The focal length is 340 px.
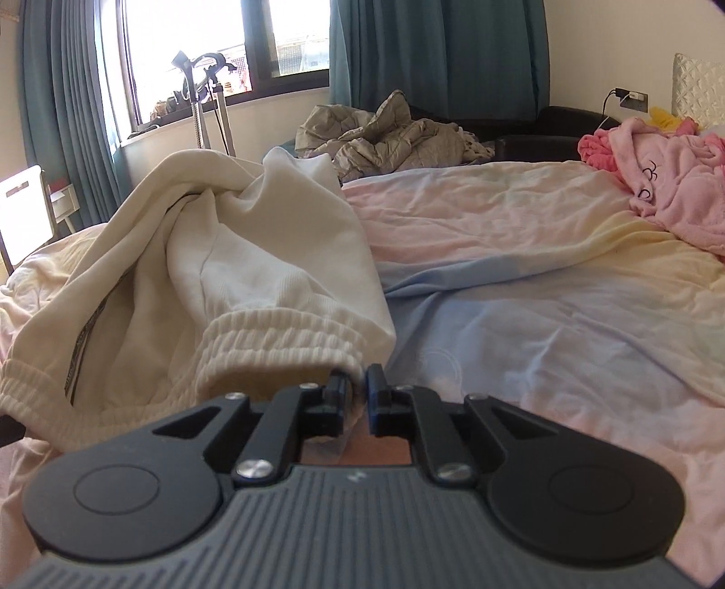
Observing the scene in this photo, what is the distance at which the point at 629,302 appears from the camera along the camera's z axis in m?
0.262

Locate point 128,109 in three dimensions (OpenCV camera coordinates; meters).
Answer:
(-1.309, -1.052, 1.412)

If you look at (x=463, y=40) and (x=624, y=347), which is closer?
(x=624, y=347)

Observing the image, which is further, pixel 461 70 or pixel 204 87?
pixel 461 70

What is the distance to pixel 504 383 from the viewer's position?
0.201m

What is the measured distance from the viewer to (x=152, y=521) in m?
0.037

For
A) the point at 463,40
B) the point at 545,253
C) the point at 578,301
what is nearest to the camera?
the point at 578,301

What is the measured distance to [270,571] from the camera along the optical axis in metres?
0.033

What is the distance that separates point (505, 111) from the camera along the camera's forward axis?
153.4 centimetres

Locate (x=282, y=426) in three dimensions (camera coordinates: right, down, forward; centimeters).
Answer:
(-1.7, 3.1, 7.2)

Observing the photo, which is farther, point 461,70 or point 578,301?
point 461,70

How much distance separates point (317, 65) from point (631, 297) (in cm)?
176.6

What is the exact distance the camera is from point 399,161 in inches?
44.26

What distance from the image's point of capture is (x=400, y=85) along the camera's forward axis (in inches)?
55.79

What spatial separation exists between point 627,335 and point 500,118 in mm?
1748

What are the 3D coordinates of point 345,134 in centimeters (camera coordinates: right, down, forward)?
(-3.7, -58.2, 115.8)

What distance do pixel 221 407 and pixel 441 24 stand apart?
71.55 inches

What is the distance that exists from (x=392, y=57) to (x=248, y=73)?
739 millimetres

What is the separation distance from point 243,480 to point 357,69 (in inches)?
64.81

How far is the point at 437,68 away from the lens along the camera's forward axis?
1.356 m

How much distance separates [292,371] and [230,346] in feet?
0.094

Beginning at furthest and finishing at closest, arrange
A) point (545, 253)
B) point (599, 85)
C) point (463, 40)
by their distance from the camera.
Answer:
point (463, 40) → point (599, 85) → point (545, 253)

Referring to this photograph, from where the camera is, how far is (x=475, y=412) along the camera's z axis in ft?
0.261
